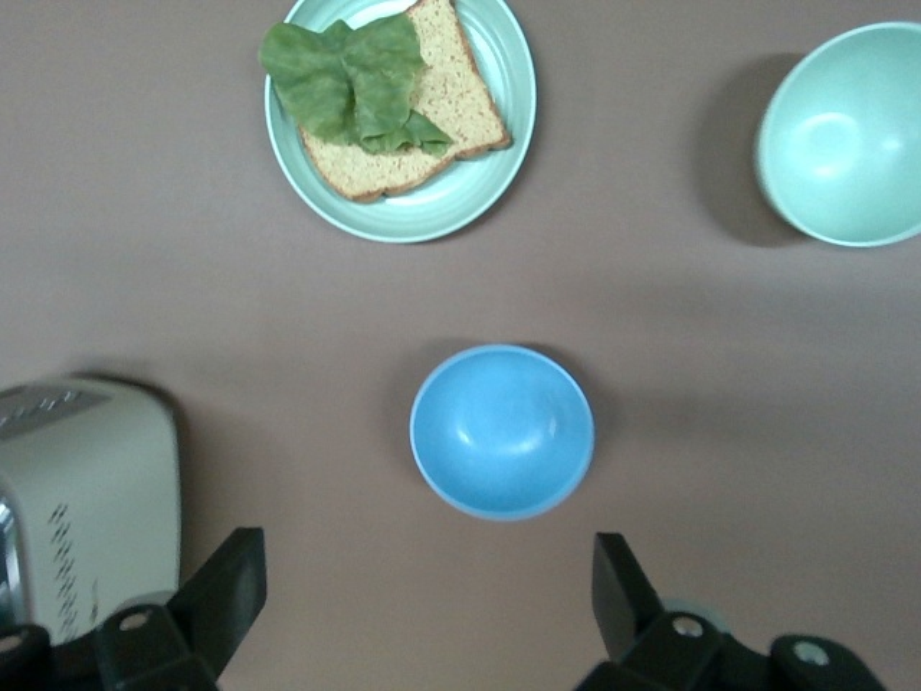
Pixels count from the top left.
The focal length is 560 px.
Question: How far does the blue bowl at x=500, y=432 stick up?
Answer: Its top is 4.1 cm up.

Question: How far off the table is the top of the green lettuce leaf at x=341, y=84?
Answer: Its top is 4.4 cm up.

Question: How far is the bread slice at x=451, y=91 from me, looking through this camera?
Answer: Estimated at 40.0 cm.

